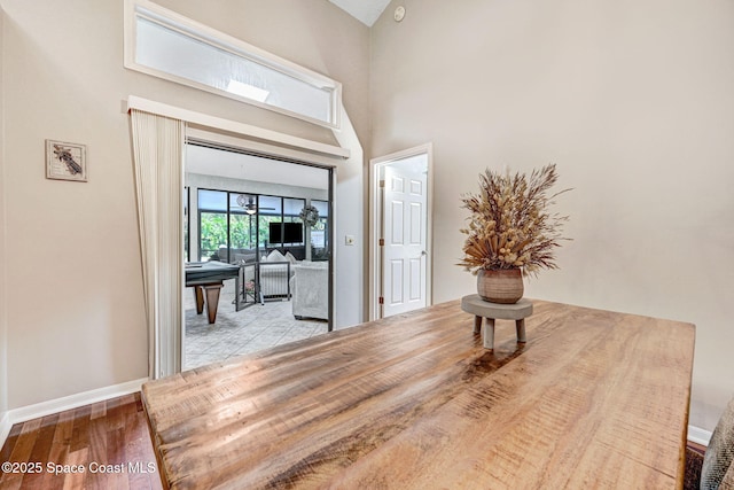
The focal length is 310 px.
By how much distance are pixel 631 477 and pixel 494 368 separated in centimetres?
40

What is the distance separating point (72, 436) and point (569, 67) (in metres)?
3.88

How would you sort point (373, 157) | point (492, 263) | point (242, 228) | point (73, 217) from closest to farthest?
point (492, 263), point (73, 217), point (373, 157), point (242, 228)

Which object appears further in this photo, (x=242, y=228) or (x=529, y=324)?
(x=242, y=228)

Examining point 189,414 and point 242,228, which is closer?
point 189,414

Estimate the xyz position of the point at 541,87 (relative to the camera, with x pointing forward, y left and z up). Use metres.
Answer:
(2.31, -1.31, 1.17)

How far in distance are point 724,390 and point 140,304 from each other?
364cm

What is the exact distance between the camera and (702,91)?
1.71m

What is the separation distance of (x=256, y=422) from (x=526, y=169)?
2469mm

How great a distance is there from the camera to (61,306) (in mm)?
1977

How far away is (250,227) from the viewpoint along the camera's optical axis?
768 cm

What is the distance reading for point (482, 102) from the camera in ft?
8.71

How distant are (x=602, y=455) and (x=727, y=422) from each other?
38cm

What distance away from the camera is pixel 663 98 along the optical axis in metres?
1.82

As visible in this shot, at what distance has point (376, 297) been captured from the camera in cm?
361

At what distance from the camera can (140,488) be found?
141cm

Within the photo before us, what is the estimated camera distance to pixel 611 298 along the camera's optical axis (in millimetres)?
2020

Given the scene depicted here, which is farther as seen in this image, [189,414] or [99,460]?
[99,460]

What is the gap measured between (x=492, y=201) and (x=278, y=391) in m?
0.88

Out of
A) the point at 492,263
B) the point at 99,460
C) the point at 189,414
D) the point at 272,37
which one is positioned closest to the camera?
the point at 189,414

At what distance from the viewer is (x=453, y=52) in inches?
113

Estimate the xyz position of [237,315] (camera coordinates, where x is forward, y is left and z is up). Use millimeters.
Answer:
(4477, 1863, -1010)

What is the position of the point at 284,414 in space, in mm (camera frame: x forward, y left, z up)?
(623, 165, -341)
